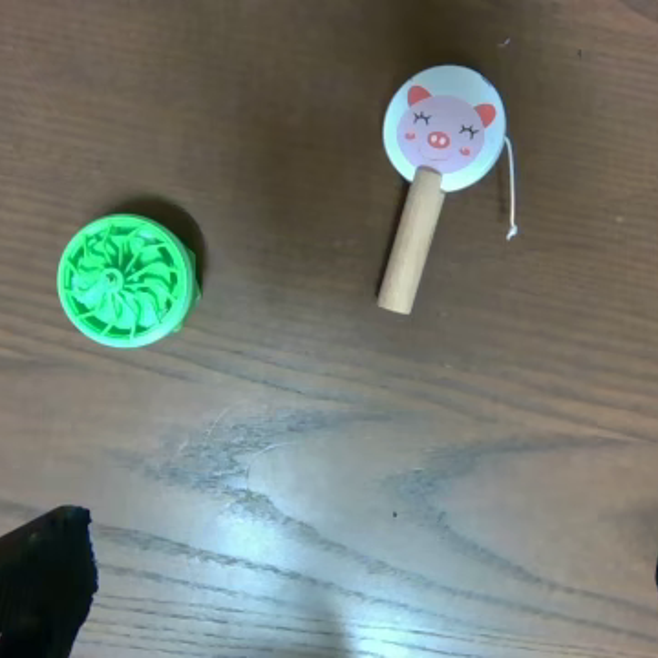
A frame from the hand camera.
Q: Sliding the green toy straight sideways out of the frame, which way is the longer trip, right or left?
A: right
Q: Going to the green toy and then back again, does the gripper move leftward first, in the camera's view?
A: yes
